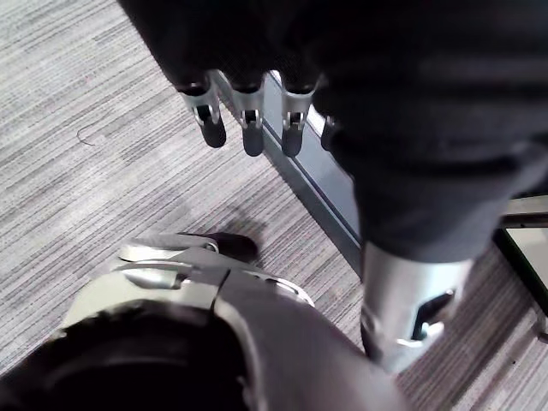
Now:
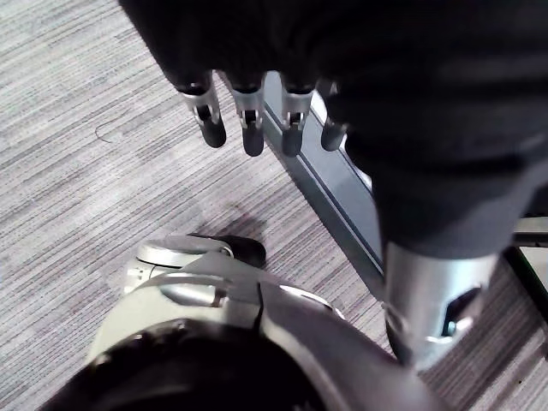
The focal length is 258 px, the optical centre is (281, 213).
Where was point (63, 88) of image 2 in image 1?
[42, 93]
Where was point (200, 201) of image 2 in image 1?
[188, 200]
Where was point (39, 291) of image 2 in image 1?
[29, 298]
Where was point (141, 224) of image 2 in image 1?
[129, 226]
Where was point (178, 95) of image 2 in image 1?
[159, 94]
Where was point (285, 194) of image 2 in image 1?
[274, 189]
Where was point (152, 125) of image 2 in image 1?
[135, 126]
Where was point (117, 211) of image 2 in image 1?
[104, 214]
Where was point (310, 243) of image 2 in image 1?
[300, 236]
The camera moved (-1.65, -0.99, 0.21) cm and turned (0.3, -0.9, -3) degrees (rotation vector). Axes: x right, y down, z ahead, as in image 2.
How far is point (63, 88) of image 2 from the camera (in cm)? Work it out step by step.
Match in image 1: (42, 93)
Lens distortion: small
Without the rotation = (42, 93) rotated by (-0.3, 0.9, 3) degrees = (56, 84)
Disparity in x = 56 − 63 = -7 px, too small to triangulate
Estimated depth ≈ 53.5 cm
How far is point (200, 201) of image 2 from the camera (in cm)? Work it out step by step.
Match in image 1: (188, 200)
Lens distortion: small
Without the rotation = (188, 200) rotated by (-0.3, 0.9, 3) degrees = (193, 197)
Disparity in x = 193 − 200 = -7 px, too small to triangulate
Estimated depth ≈ 56.2 cm
